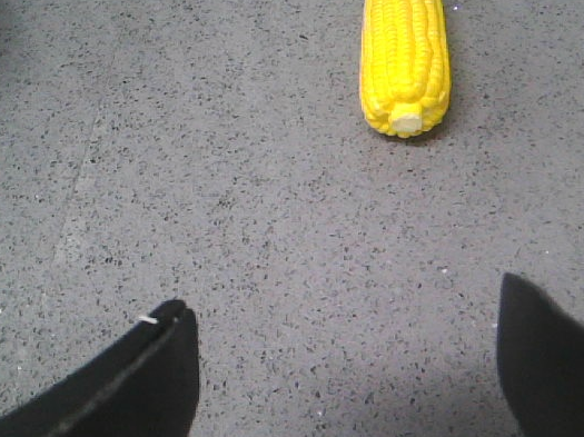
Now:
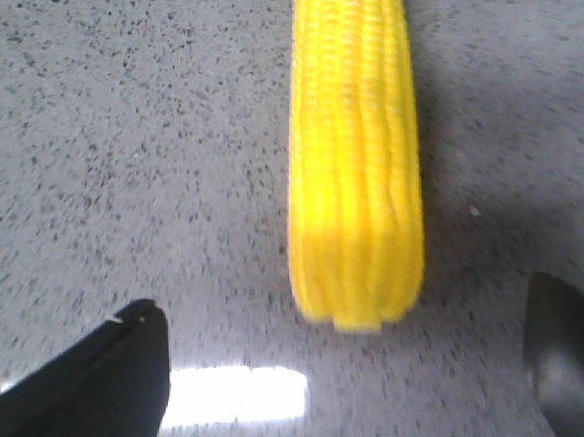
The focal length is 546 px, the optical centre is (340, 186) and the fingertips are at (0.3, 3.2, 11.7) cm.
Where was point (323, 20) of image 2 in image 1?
out of view
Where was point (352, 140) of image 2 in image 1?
[404, 10]
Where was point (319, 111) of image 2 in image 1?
[383, 3]
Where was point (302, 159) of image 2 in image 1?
[371, 28]
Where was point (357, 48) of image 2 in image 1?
out of view
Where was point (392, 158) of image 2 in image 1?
[429, 22]
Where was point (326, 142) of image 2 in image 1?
[387, 14]
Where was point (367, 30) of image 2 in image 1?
out of view
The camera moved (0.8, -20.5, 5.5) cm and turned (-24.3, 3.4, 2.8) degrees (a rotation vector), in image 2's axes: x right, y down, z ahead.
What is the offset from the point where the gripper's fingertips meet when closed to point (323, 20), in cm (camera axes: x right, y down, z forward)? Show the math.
In image 1: out of view, so can't triangulate
Depth ≈ 20.2 cm
Right of the camera = (x - centre x) × depth / focal length = (323 - 340) × 20.2 / 546 = -0.6 cm
Down from the camera = (y - centre y) × depth / focal length = (20 - 186) × 20.2 / 546 = -6.1 cm
From the fingertips = (right, down, depth) - fingertips = (-0.6, -6.1, 20.2) - (0.3, 3.2, 11.7) = (-0.9, -9.3, 8.5) cm
Is that point where the fingertips would close? no
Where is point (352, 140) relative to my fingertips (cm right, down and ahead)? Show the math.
In image 1: (404, 10)
Lens distortion: small
Without the rotation = (404, 10) rotated by (24.3, -3.4, -2.8) degrees = (366, -310)
Parallax in y = -310 - 140 = -450 px
Pixels from centre = -310 - 186 = -496 px
Depth = (focal length × move down - pixels from centre × move ahead) / parallax = (546 × (-20.5) - (-496) × 5.5) / (-450) = (-11193 - (-2728)) / (-450) = -8465 / (-450) = 18.8 cm
Right of the camera = (x - centre x) × depth / focal length = (352 - 340) × 18.8 / 546 = 0.4 cm
Down from the camera = (y - centre y) × depth / focal length = (140 - 186) × 18.8 / 546 = -1.6 cm
From the fingertips = (right, down, depth) - fingertips = (0.4, -1.6, 18.8) - (0.3, 3.2, 11.7) = (0.1, -4.8, 7.1) cm
Is that point where the fingertips would close? no
